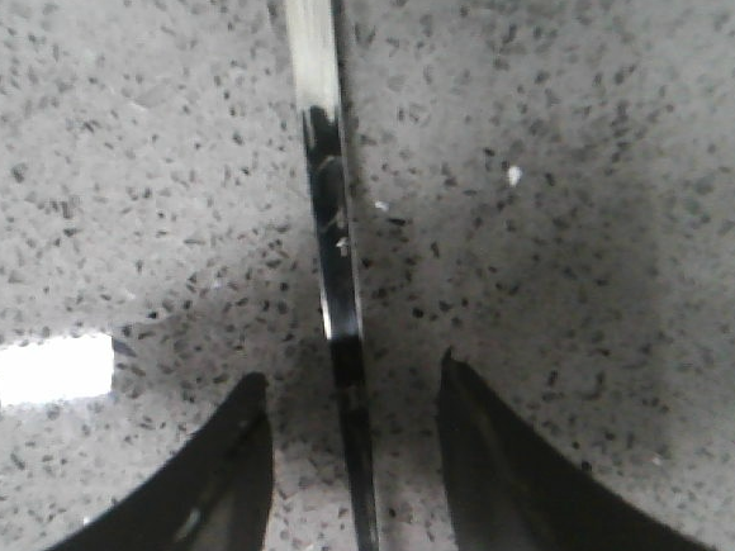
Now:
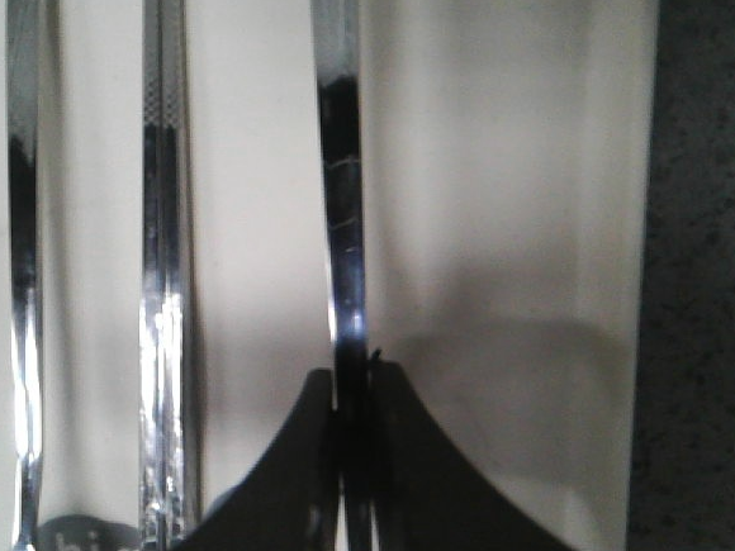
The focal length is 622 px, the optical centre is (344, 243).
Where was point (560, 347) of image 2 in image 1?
out of view
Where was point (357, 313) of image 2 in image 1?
moved
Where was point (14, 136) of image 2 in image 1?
out of view
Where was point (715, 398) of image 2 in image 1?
out of view
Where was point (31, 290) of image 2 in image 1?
out of view
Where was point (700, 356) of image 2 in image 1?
out of view
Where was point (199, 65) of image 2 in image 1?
out of view
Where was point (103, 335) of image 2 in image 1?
out of view
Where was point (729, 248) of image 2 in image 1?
out of view
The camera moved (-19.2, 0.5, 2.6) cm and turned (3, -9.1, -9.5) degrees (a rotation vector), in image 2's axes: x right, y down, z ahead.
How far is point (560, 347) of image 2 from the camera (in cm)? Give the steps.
Match in image 1: out of view, so can't triangulate
Depth ≈ 12.6 cm
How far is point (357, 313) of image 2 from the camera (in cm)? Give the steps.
Match in image 1: it moved, so can't triangulate
Depth ≈ 12.4 cm
